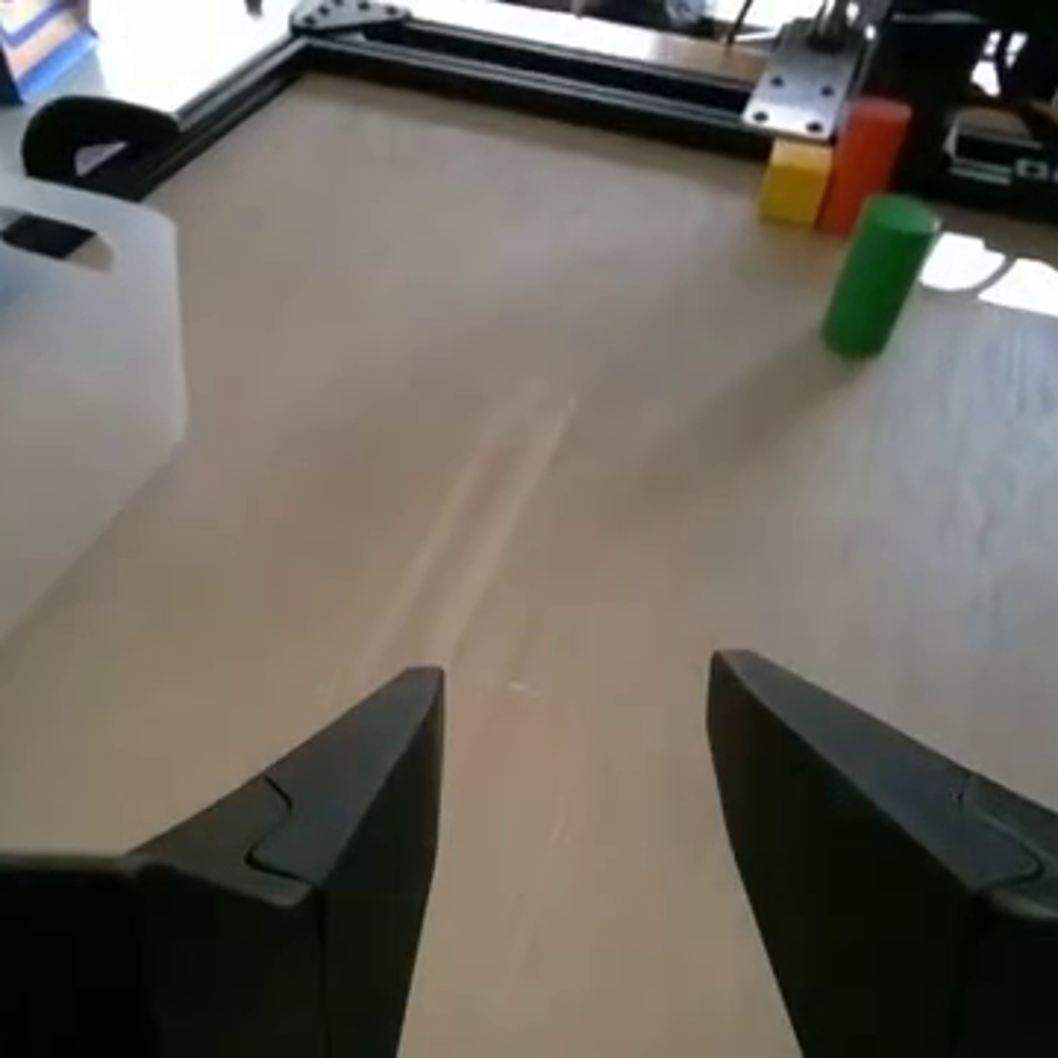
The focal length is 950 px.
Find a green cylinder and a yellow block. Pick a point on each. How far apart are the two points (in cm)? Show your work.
Green cylinder: at (900, 224), depth ≈ 38.8 cm
Yellow block: at (794, 180), depth ≈ 48.7 cm
Difference across the image ≈ 5.6 cm
Depth difference = 48.7 - 38.8 = 9.9 cm
Total distance = sqrt(difference across the image^2 + depth difference^2) = sqrt(5.6^2 + 9.9^2) = 11.4 cm
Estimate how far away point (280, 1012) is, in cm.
4.8
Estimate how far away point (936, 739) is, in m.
0.29
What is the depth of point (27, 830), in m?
0.26
